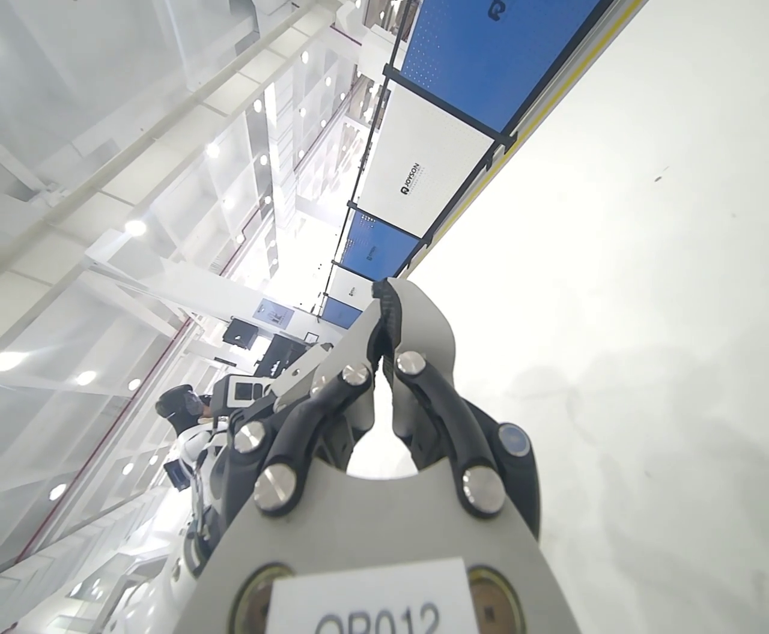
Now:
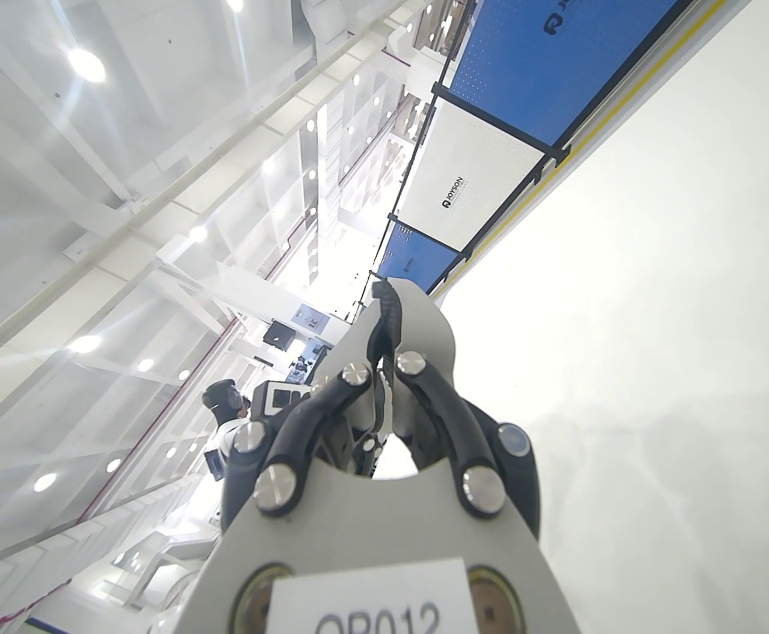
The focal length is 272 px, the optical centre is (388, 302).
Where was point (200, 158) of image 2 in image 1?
[129, 141]
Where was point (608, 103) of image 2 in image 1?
[549, 91]
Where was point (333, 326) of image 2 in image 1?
[298, 320]
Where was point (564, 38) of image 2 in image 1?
[507, 24]
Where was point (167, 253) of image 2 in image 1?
[99, 250]
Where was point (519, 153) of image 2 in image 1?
[471, 140]
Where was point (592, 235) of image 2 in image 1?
[527, 219]
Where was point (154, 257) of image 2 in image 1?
[83, 256]
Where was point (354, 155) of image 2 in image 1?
[308, 139]
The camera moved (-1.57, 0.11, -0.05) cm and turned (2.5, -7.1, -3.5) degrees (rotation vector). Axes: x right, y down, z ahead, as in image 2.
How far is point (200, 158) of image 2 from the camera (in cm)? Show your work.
Match in image 1: (129, 141)
Lens distortion: too large to triangulate
Depth ~ 616.8 cm
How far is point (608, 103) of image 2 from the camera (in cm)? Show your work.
Match in image 1: (549, 91)
Lens distortion: small
With the camera's turn undone = (549, 91) rotated by (-2.5, 7.1, 3.5) degrees = (605, 104)
Parallax in x = 605 - 608 = -3 px, too small to triangulate
Depth ~ 175.1 cm
